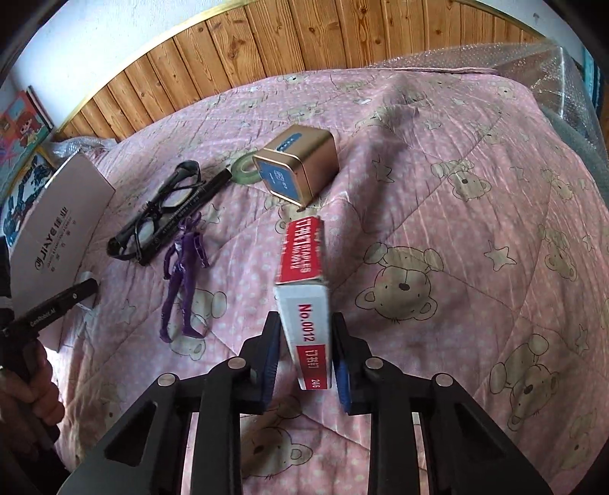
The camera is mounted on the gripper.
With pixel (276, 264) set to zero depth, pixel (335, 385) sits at -49 millimetres.
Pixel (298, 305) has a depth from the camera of 77 millimetres.
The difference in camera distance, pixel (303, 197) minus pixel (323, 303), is 104 millimetres.
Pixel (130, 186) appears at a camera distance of 305 millimetres.
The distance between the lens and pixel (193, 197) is 215 millimetres.
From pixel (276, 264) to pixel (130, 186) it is 334 millimetres.
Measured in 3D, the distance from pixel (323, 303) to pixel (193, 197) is 199 millimetres.
